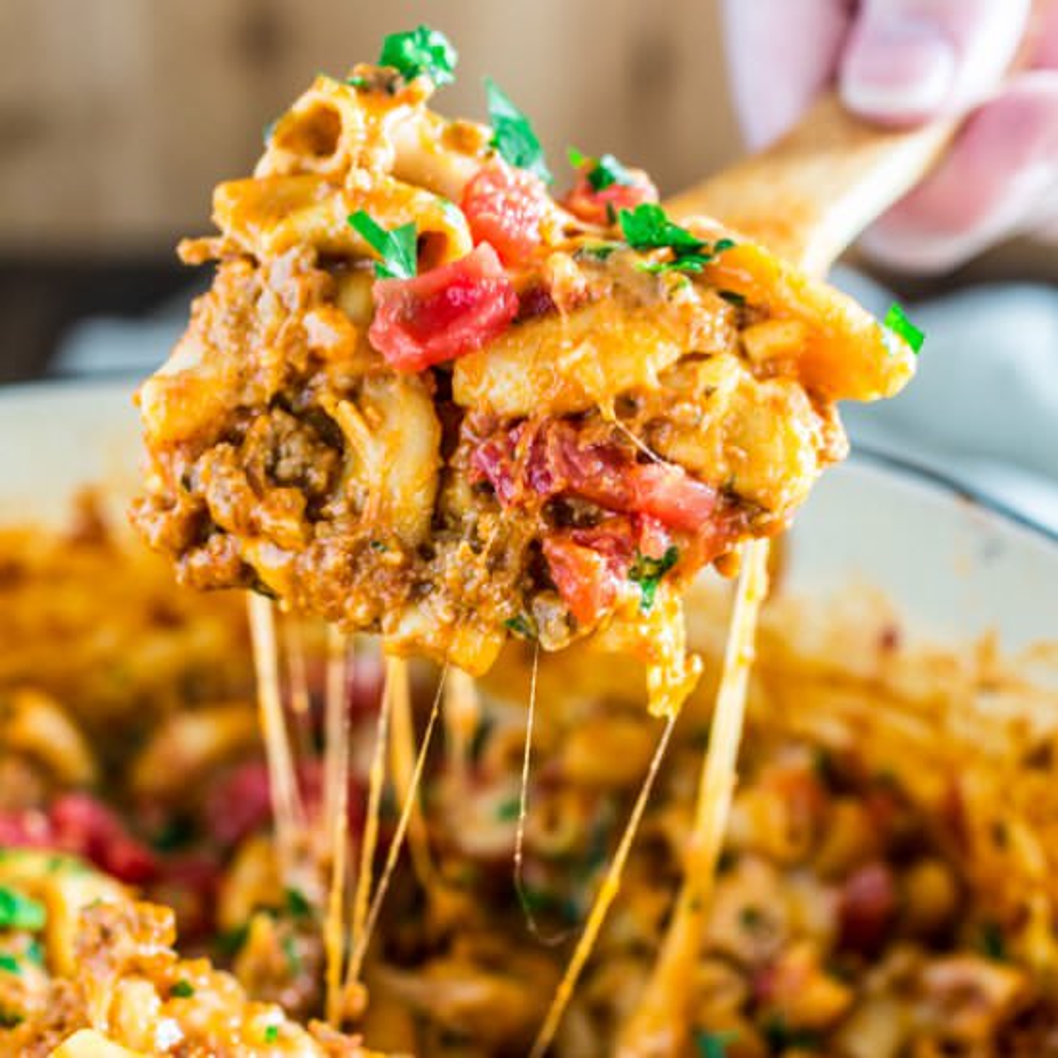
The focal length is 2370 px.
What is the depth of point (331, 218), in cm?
30.0
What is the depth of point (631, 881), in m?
0.433
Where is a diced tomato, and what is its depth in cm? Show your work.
Location: (593, 476)
Edge pixels: (478, 449), (716, 506)
Size in pixels = √((716 - 478)² + (506 - 449)²) = 245 px
True size ≈ 3.0 cm
Depth = focal length · true size / size in pixels = 2370 · 3.0 / 245 = 29.0 cm
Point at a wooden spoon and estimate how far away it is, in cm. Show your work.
Location: (816, 185)
Edge pixels: (670, 212), (947, 139)
Size in pixels = √((947 - 670)² + (212 - 139)²) = 286 px
True size ≈ 4.4 cm
Depth = focal length · true size / size in pixels = 2370 · 4.4 / 286 = 36.5 cm
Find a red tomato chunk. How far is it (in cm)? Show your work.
Location: (506, 210)
Edge pixels: (491, 166), (522, 258)
Size in pixels = √((522 - 491)² + (258 - 166)²) = 97 px
True size ≈ 1.3 cm
Depth = focal length · true size / size in pixels = 2370 · 1.3 / 97 = 31.8 cm
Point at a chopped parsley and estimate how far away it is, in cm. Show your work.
Location: (668, 237)
Edge pixels: (618, 218), (712, 260)
Size in pixels = √((712 - 618)² + (260 - 218)²) = 103 px
True size ≈ 1.3 cm
Depth = focal length · true size / size in pixels = 2370 · 1.3 / 103 = 29.9 cm
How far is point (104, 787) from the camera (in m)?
0.459
